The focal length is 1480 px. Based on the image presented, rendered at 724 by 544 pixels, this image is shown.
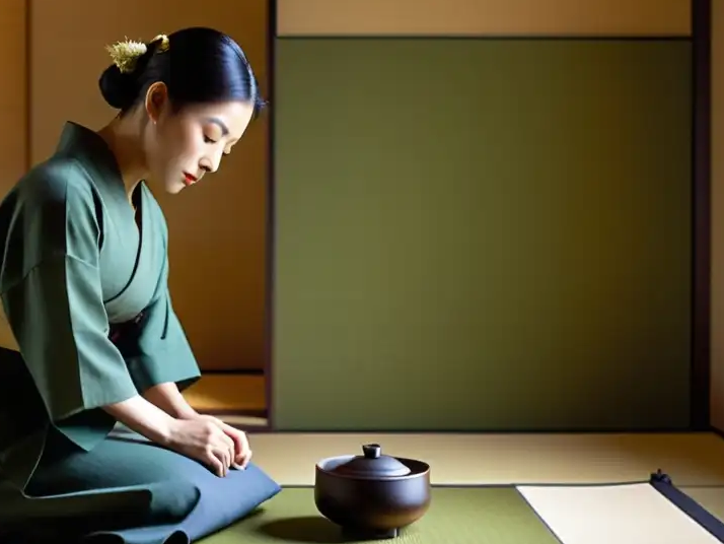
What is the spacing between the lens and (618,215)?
17.6 feet

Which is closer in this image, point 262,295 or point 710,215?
point 710,215

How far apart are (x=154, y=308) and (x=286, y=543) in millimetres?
723

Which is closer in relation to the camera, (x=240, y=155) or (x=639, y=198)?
(x=639, y=198)

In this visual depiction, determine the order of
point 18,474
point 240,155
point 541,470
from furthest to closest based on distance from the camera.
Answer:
point 240,155 → point 541,470 → point 18,474

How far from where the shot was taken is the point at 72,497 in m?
3.43

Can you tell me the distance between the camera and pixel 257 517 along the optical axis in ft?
12.5

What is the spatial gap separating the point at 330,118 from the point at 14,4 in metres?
1.92

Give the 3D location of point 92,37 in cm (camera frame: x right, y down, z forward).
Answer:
(-118, -103, 645)

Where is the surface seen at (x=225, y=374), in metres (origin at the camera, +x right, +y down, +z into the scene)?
(-0.61, 0.46, 6.61)

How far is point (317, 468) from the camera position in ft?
11.9

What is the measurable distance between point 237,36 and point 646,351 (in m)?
2.34

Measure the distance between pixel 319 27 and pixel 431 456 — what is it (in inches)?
62.8

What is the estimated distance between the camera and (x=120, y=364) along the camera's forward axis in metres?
3.38

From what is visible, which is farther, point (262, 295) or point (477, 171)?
point (262, 295)

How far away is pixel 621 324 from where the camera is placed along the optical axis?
5.39 meters

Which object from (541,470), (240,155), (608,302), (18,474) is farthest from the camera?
(240,155)

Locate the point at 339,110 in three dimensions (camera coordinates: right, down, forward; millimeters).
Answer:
(-82, -579, 5291)

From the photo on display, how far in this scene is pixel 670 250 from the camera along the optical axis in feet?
17.7

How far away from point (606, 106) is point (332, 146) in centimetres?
100

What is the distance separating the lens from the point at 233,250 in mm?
6694

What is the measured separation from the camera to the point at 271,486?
3.91 m

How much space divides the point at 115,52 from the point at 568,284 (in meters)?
2.29
